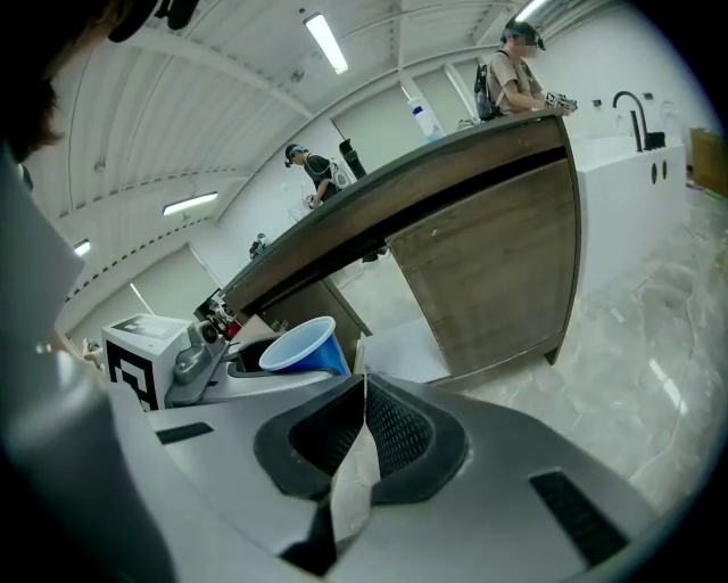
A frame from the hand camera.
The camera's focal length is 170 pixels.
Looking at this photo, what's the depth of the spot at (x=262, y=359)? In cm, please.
12.6 cm
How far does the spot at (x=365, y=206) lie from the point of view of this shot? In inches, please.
9.0 in
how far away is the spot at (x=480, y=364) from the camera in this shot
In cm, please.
40.7 cm
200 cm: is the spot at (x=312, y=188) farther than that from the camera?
yes
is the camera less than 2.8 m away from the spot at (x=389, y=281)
yes
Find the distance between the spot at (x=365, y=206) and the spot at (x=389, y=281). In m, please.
1.389 m
